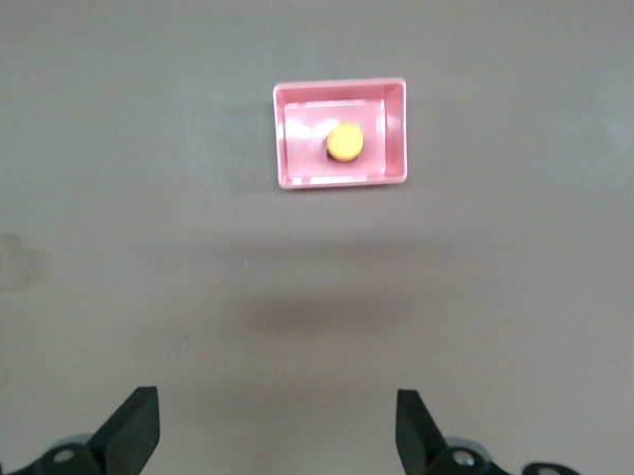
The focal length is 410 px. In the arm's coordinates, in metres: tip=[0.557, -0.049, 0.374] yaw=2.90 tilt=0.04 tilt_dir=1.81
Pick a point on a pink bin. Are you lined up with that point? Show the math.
Pink bin: pixel (389, 131)
Spot straight below the gripper: (291, 254)
Gap right in the image ≈ 0.123 m
Gap up in the image ≈ 0.153 m
Image right, in the arm's axes = (cos(yaw), sin(yaw)) = (cos(2.90), sin(2.90)) = (-0.971, 0.239)
Image up, in the arm's axes = (-sin(yaw), cos(yaw)) = (-0.239, -0.971)
Move = gap right × image right + gap up × image up = 0.123 × (-0.971, 0.239) + 0.153 × (-0.239, -0.971) = (-0.156, -0.119) m
Goal = tip + move = (0.557, -0.049) + (-0.156, -0.119) = (0.401, -0.168) m
Distance to move = √((-0.156)² + (-0.119)²) = 0.196 m
Lined up (within 0.02 m)? 0.196 ≥ 0.02, so no
